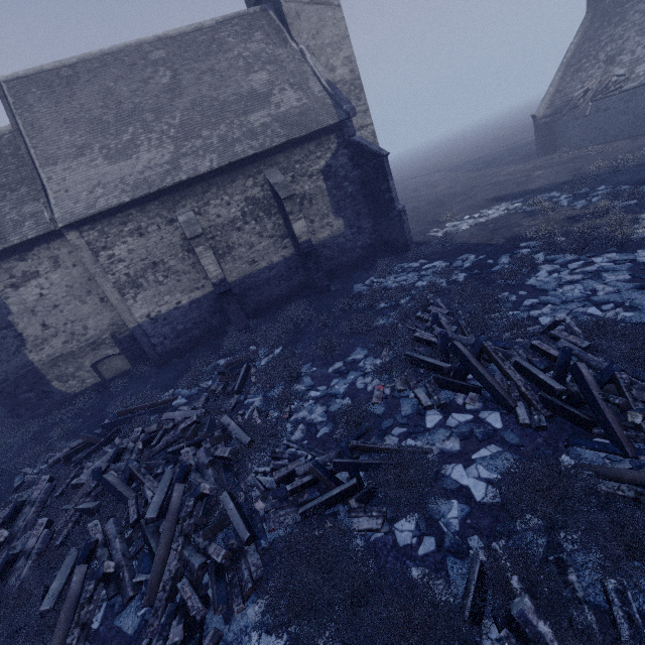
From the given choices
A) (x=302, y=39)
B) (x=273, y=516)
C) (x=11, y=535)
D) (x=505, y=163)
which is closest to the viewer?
(x=273, y=516)

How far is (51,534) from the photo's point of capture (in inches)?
270

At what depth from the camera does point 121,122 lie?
13.8 m

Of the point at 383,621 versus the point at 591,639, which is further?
the point at 383,621

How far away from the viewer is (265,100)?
586 inches

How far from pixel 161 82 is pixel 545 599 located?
20.1m

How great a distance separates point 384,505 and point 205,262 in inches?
467

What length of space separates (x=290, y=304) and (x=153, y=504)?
11061 millimetres

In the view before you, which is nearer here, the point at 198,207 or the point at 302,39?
the point at 198,207

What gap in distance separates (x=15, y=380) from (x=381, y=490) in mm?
16600

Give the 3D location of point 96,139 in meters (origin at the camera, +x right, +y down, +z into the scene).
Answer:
(-9.46, -7.65, 13.48)

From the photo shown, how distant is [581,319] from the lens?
286 inches

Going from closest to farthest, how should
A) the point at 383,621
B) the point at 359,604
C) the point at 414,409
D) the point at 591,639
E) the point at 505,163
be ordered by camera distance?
the point at 591,639, the point at 383,621, the point at 359,604, the point at 414,409, the point at 505,163

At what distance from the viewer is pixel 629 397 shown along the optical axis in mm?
4801

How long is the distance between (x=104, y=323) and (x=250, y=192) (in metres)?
8.84

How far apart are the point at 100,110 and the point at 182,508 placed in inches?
640

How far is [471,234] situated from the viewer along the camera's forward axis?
51.4 ft

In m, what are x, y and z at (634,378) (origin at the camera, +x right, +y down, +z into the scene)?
(5.29, 0.95, 5.46)

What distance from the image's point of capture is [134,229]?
13445 millimetres

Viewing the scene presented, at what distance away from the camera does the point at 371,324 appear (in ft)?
35.9

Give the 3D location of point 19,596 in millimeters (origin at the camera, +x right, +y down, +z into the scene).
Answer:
(-5495, 4965, 5852)

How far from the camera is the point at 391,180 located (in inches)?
616

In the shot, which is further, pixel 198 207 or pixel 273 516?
pixel 198 207
